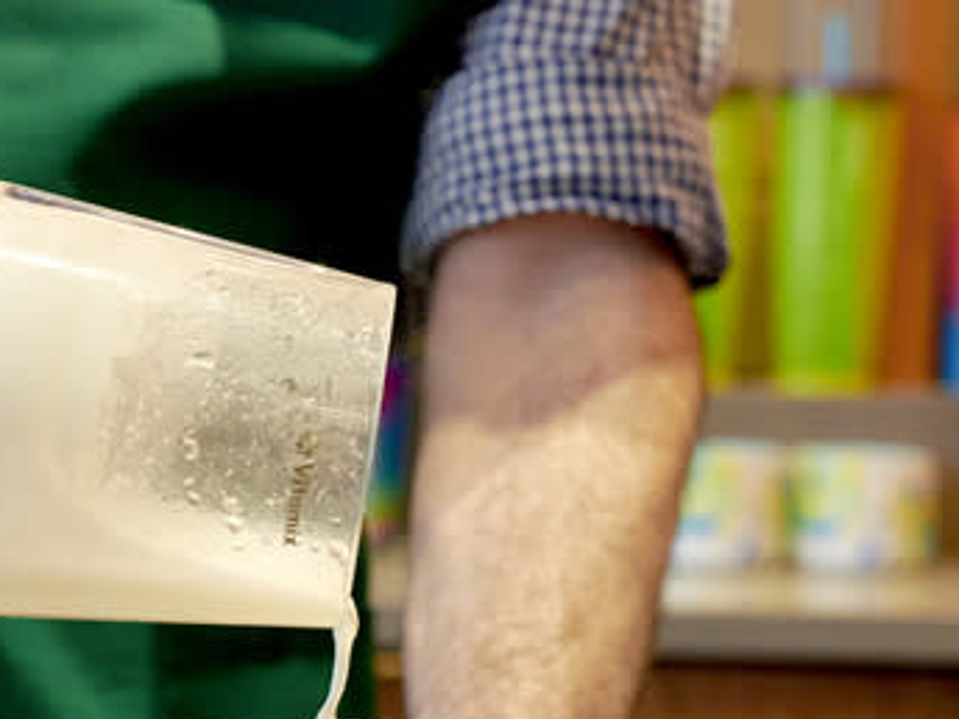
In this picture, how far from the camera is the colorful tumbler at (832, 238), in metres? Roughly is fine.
1.6 metres
